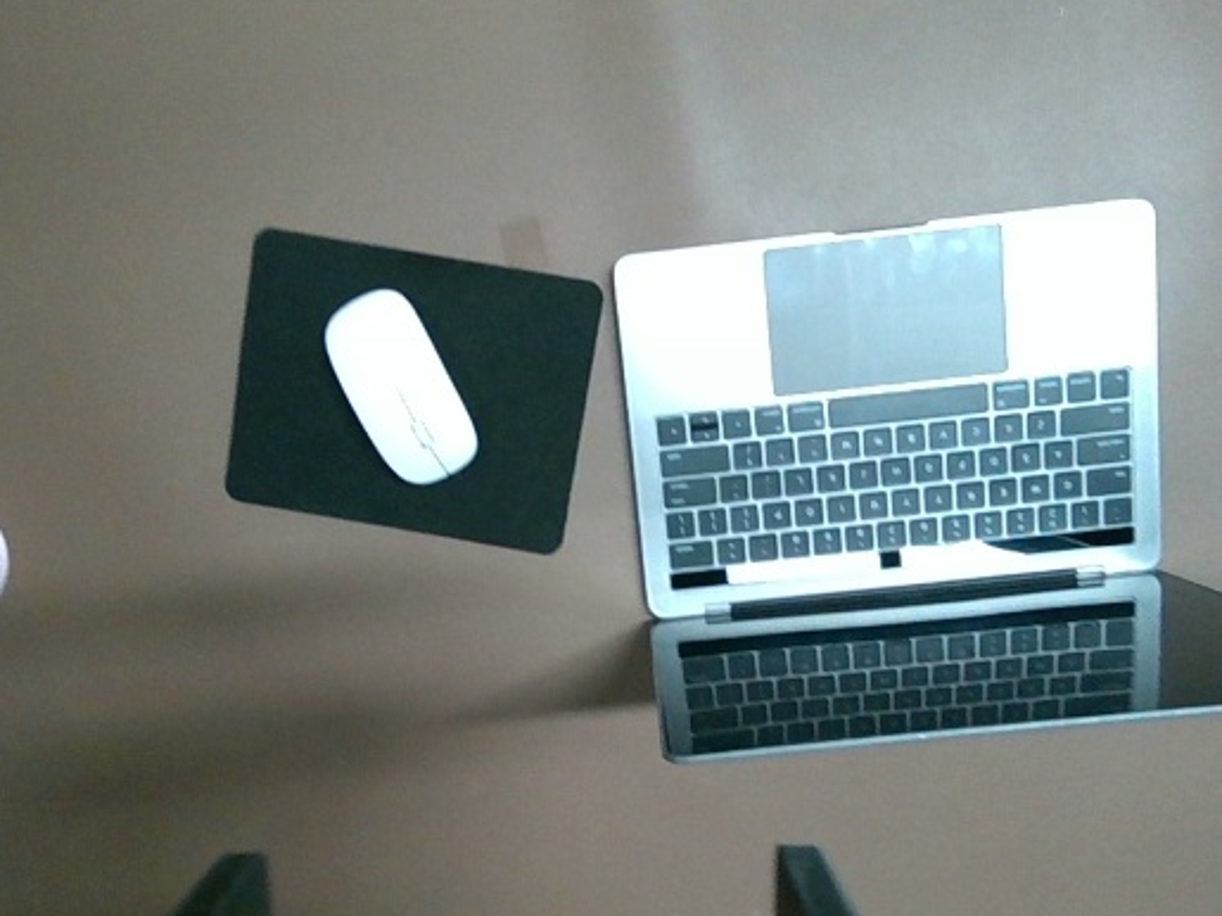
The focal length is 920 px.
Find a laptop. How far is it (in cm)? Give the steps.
Position in the image: (890, 421)
Edges: (632, 453), (1156, 396)
Size in pixels = √((1156 − 632)² + (453 − 396)²) = 527 px
True size ≈ 30.1 cm
Distance from the camera = focal length × true size / size in pixels = 920 × 30.1 / 527 = 52.5 cm
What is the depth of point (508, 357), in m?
0.54
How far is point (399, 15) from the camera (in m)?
0.51
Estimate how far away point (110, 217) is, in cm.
53.2
